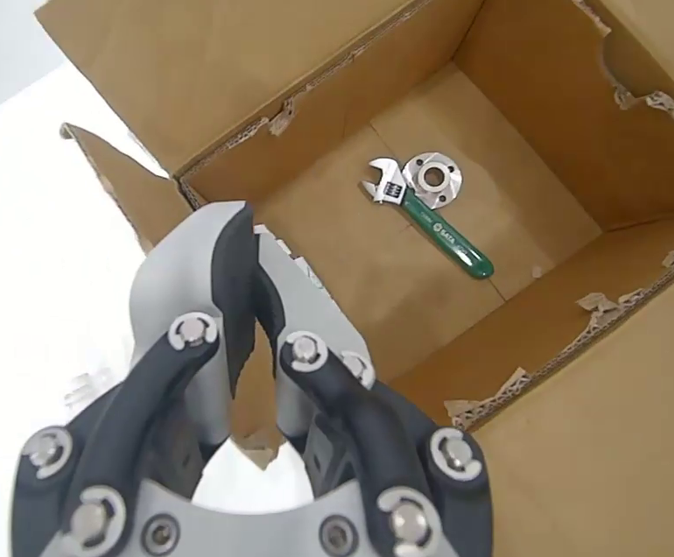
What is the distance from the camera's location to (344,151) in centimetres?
43.2

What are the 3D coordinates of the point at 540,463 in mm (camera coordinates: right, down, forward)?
(106, 97, 248)

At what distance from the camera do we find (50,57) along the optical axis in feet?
3.365

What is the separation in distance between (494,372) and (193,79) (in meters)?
0.272

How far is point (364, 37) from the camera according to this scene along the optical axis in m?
0.276

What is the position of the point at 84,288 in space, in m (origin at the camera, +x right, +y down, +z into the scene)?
(-0.271, 0.013, 0.414)

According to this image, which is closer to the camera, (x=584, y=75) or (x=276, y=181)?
(x=584, y=75)

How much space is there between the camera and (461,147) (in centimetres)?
43.8

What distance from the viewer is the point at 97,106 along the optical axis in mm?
426

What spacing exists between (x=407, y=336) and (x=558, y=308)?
5.27 inches

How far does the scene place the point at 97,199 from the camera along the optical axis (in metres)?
0.421

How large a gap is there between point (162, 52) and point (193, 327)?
0.670ft

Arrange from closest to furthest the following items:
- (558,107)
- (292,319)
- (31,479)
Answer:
(31,479) < (292,319) < (558,107)

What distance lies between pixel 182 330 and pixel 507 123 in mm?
442

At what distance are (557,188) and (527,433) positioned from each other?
0.908 ft

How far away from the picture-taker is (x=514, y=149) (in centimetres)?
44.1

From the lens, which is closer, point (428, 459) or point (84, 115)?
point (428, 459)

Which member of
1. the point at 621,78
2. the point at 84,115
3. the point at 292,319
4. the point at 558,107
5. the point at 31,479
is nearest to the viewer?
the point at 31,479

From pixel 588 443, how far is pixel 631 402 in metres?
0.032

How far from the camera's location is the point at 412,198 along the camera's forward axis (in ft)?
1.373

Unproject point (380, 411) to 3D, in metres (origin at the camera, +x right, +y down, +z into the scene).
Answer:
(0.008, 0.025, 0.083)

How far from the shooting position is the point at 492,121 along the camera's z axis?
441 mm
